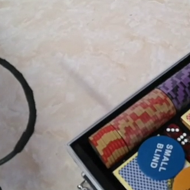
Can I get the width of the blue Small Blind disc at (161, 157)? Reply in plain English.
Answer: 1.9 in wide.
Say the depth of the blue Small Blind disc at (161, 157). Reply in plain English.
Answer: Approximately 11.3 in.
